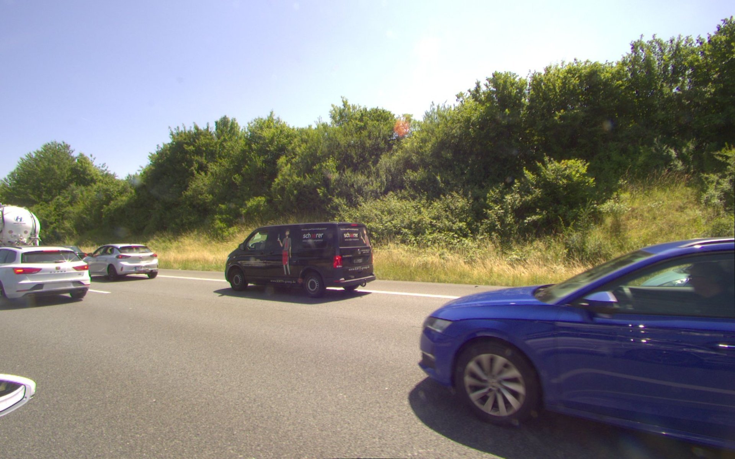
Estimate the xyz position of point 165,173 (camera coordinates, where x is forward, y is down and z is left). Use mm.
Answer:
(38259, -6182, 20612)

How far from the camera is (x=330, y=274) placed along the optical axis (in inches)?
374

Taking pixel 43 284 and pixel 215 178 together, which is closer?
pixel 43 284

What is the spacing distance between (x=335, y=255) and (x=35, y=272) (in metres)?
7.13

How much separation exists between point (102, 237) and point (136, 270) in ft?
110

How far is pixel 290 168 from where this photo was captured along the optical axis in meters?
30.5

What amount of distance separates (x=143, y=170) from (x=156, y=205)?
3.69m

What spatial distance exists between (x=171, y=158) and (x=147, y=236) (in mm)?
7510

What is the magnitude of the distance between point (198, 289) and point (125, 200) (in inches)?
1296

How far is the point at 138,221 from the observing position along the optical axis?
37575 mm

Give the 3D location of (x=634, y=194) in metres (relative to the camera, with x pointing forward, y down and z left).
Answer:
(17.16, -1.86, -12.16)

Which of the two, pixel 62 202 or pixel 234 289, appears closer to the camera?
pixel 234 289

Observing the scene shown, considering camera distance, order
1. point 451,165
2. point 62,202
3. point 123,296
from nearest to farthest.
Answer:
point 123,296 → point 451,165 → point 62,202

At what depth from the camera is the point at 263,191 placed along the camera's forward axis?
31471 mm

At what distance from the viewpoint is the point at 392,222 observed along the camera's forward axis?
64.0ft

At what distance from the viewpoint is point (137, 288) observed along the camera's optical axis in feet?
40.4

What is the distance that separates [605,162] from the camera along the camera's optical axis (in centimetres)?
1990

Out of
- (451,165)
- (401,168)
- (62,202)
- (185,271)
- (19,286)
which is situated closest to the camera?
(19,286)

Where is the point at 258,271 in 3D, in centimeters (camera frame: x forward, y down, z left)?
(1085, 96, 315)

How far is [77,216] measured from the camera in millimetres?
47179

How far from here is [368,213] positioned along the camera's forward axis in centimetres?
2209

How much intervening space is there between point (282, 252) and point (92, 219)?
154ft

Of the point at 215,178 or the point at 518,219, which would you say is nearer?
the point at 518,219
